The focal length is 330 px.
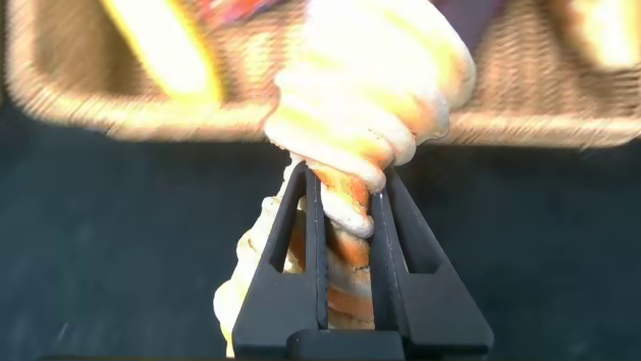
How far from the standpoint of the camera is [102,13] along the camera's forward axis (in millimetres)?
216

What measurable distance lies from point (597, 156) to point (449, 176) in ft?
0.359

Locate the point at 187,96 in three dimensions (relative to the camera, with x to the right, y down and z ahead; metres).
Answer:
(-0.082, -0.051, 0.201)

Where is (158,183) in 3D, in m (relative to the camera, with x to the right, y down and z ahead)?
(-0.115, 0.002, 0.234)

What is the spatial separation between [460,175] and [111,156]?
0.818ft

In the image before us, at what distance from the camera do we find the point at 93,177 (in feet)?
0.766

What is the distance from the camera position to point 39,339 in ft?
0.763

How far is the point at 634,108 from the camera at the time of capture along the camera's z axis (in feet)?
0.737

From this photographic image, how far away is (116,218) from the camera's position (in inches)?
9.18

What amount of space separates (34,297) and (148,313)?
8.4 centimetres

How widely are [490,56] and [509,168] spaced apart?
8.1cm

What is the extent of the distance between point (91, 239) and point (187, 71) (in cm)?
14.1

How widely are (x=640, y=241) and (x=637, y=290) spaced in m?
0.035

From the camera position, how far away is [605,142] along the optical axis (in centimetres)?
24.2

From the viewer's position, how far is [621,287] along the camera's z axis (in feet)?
0.765

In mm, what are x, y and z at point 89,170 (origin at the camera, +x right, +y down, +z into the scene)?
(-166, -7, 233)

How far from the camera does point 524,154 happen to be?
239 millimetres

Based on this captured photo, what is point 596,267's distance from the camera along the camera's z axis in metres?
0.234
